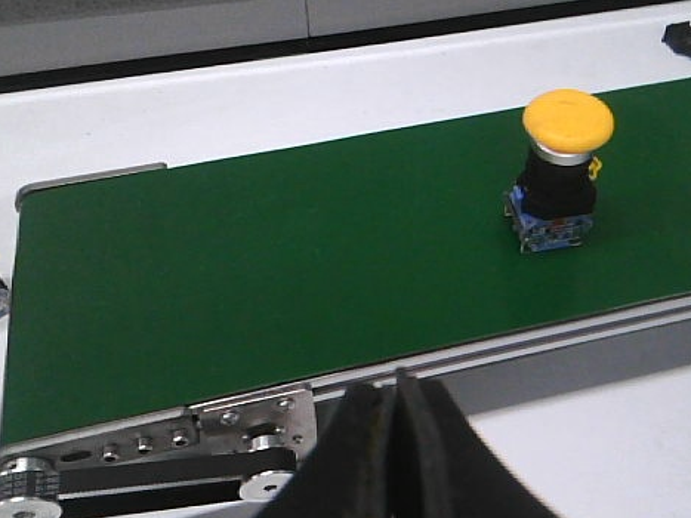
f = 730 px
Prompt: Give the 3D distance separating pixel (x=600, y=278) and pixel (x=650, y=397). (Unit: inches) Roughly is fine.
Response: Roughly 3 in.

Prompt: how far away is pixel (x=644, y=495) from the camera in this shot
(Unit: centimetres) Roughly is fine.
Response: Approximately 35 cm.

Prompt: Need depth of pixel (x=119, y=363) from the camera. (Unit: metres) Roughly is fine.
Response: 0.33 m or so.

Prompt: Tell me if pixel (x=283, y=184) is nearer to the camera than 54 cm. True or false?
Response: True.

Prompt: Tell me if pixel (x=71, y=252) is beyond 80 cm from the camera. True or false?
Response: False.

